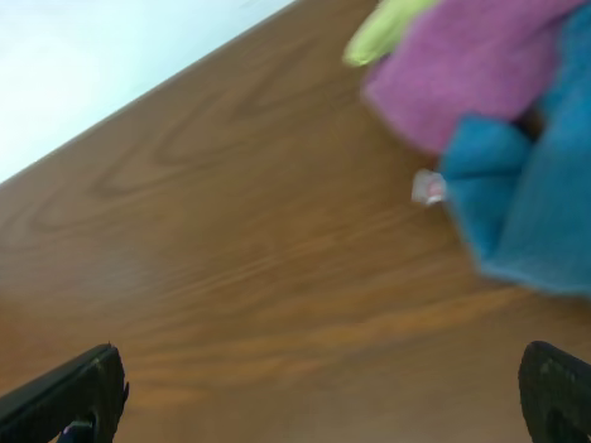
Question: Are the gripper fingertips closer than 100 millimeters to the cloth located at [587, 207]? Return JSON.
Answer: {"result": false}

